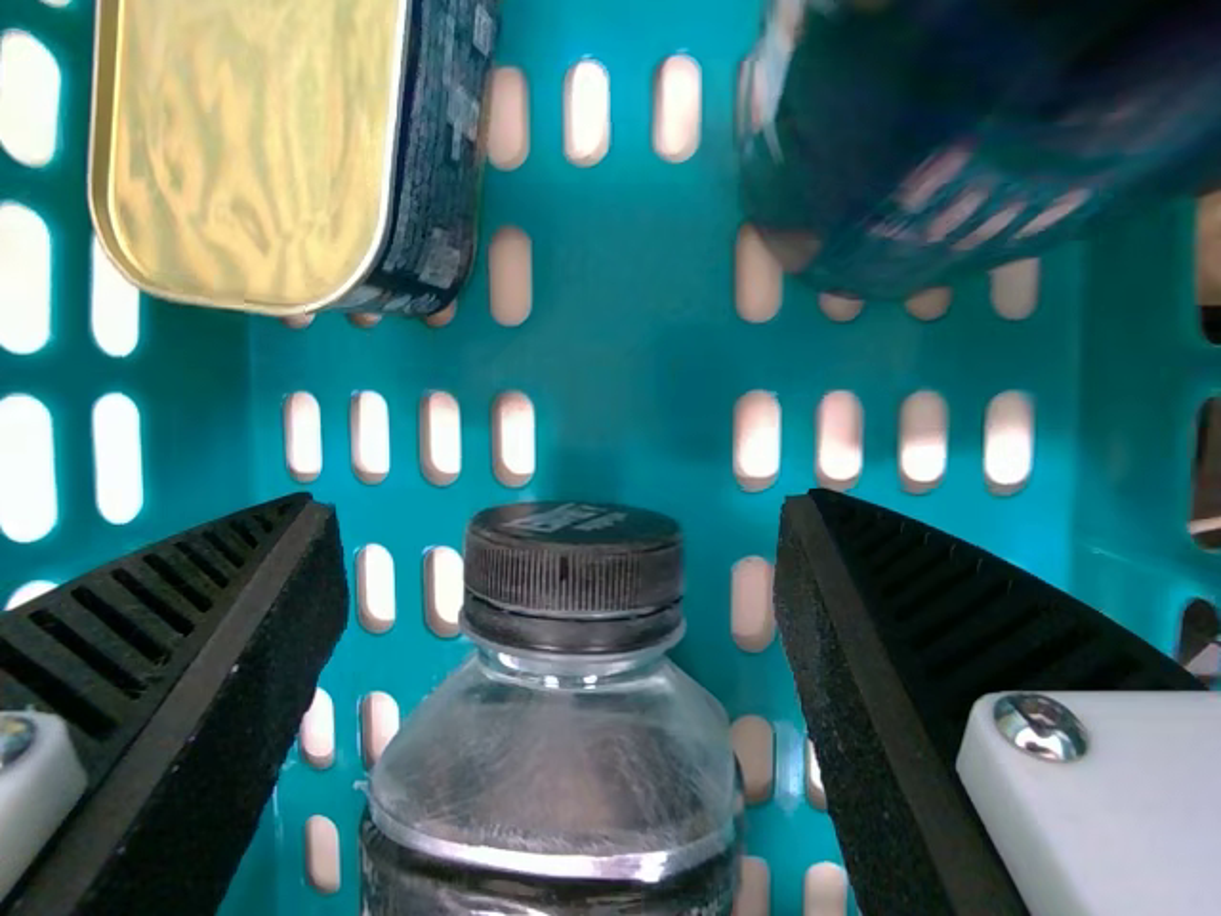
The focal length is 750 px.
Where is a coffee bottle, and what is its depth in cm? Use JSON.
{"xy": [554, 764], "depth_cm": 11.7}
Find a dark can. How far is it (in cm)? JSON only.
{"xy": [954, 153], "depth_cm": 6.6}
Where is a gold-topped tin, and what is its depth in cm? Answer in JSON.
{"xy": [260, 153], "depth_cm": 12.5}
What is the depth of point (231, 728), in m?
0.080
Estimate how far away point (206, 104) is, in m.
0.126
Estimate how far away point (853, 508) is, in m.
0.114
